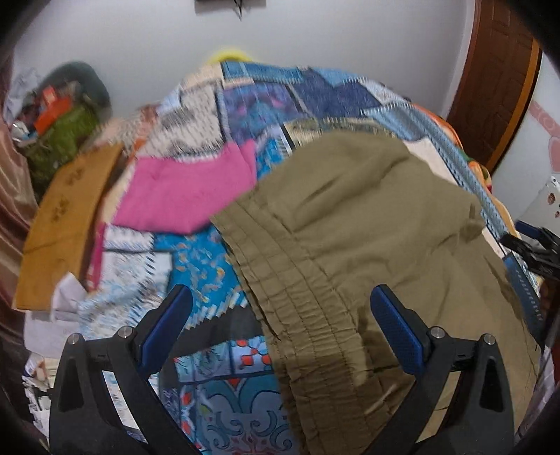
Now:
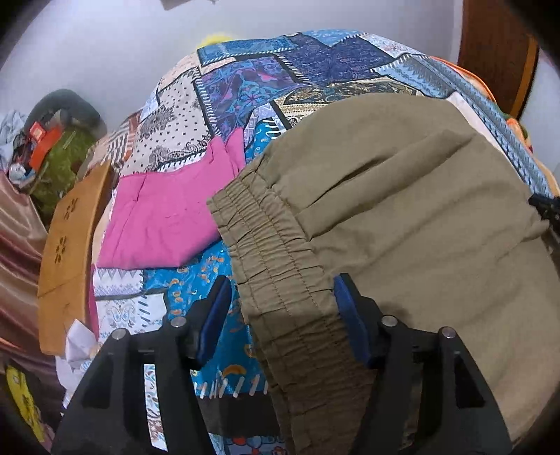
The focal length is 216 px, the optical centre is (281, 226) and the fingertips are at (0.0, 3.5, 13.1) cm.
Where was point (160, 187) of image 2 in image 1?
[178, 172]
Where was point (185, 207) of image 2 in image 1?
[200, 191]
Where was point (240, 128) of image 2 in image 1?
[252, 140]
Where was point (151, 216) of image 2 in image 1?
[167, 193]
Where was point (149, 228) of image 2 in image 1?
[165, 201]
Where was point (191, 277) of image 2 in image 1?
[197, 244]
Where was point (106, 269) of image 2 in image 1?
[120, 227]
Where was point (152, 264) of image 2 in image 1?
[165, 229]
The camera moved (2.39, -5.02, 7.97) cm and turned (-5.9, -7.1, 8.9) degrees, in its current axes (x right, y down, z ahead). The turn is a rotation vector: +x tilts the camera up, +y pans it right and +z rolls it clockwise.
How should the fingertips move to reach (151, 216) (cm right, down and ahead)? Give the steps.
In image 1: (167, 193)
Lens distortion: too large to triangulate
Depth by eye: about 26.2 cm
Right of the camera: about -18.2 cm
Down from the camera: about -1.4 cm
From the fingertips = (right, down, depth) - fingertips = (-18.2, -1.4, 26.2) - (0.0, 3.5, 13.1) = (-18.2, -4.9, 13.1) cm
Would closing now pinch that exact spot? no
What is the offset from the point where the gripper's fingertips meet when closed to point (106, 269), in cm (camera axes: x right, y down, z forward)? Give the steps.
In image 1: (120, 227)
Lens distortion: too large to triangulate
Depth by eye: about 22.1 cm
Right of the camera: about -24.3 cm
Down from the camera: about 6.0 cm
From the fingertips = (right, down, depth) - fingertips = (-24.3, 6.0, 22.1) - (0.0, 3.5, 13.1) = (-24.3, 2.5, 9.0) cm
Would closing now pinch that exact spot? no
